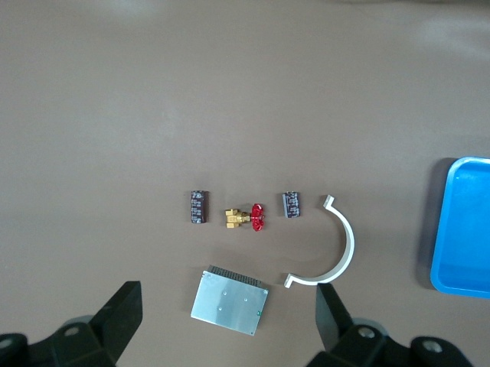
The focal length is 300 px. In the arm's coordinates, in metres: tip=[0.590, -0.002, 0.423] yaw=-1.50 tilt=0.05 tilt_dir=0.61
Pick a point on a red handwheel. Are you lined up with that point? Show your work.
Red handwheel: pixel (257, 215)
Where the gripper would land: (248, 208)
Error right in the picture ≈ 0.018 m
Error up in the picture ≈ -0.009 m
Picture right, in the arm's axes = (cos(yaw), sin(yaw)) = (cos(-1.50), sin(-1.50)) = (0.071, -0.997)
Picture up, in the arm's axes = (-sin(yaw), cos(yaw)) = (0.997, 0.071)
Move = error right × picture right + error up × picture up = 0.018 × (0.071, -0.997) + (-0.009) × (0.997, 0.071) = (-0.008, -0.019) m
Goal = tip + move = (0.590, -0.002) + (-0.008, -0.019) = (0.582, -0.021) m
Distance to move = √((-0.008)² + (-0.019)²) = 0.021 m
Lined up (within 0.02 m)? 0.021 ≥ 0.02, so no
